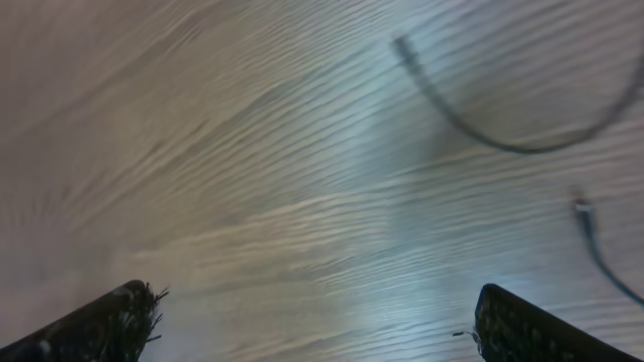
closer to camera (point (180, 286) vs point (227, 180)): point (227, 180)
point (297, 115) distance from lens: 328 mm
point (537, 55) camera range: 255 mm
farther from lens, point (443, 296) or point (90, 64): point (90, 64)
direct distance point (443, 296)–point (90, 64): 481 mm
distance from camera to point (301, 180): 346 mm
